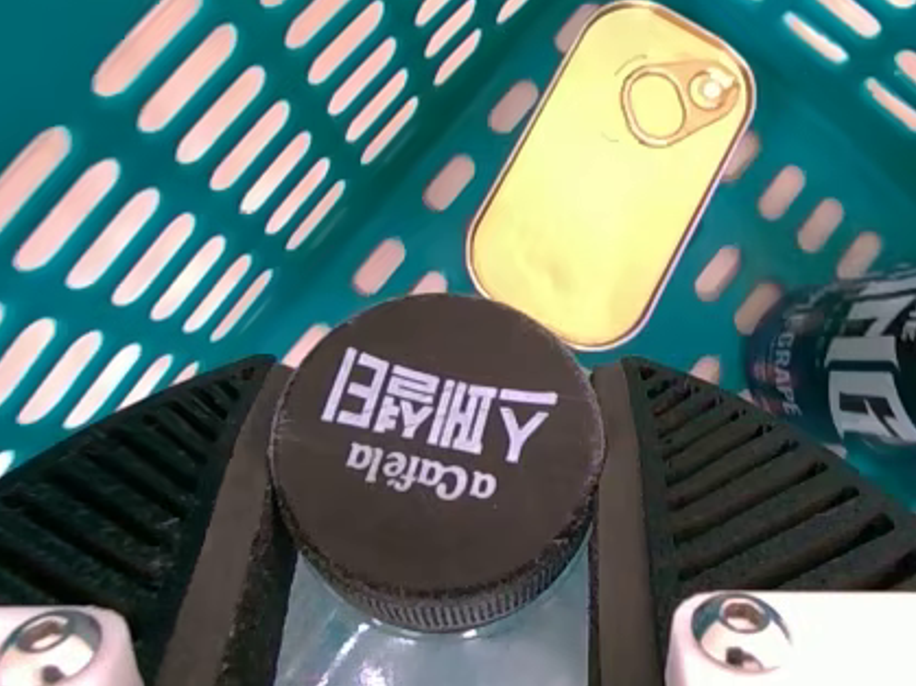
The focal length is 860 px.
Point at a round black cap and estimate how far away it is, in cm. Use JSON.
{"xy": [438, 440], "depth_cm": 10.2}
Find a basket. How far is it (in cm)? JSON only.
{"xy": [182, 73], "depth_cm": 15.6}
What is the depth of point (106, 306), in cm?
18.7
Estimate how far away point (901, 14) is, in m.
0.247
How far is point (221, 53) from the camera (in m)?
0.162
